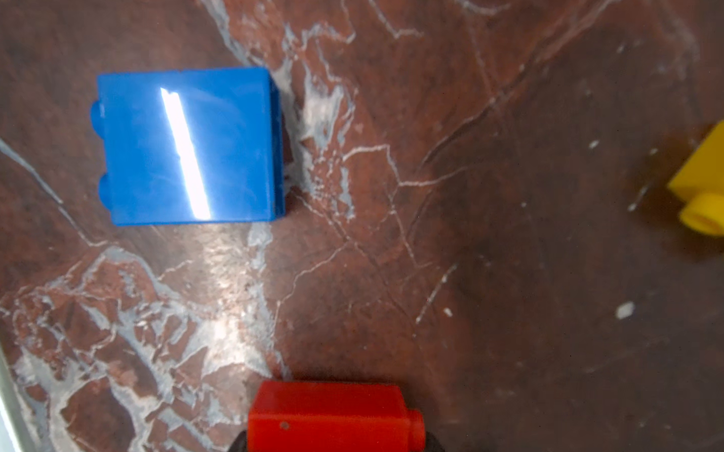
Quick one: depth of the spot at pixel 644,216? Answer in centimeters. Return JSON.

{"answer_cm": 10.0}

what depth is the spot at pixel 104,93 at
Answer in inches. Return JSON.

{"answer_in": 2.9}

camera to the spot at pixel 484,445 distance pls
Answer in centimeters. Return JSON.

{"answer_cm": 10.2}

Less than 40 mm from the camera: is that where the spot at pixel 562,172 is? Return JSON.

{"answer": false}

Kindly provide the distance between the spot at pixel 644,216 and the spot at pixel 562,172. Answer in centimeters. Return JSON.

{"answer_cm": 2.5}

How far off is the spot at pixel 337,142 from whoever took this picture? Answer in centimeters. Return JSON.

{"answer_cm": 9.3}

